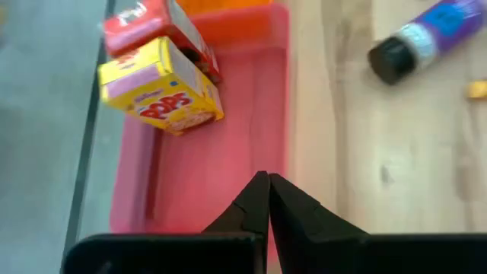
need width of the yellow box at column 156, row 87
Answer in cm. 8.9 cm
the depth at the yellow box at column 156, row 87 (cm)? 21.8 cm
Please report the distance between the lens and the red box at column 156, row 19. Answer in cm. 22.1 cm
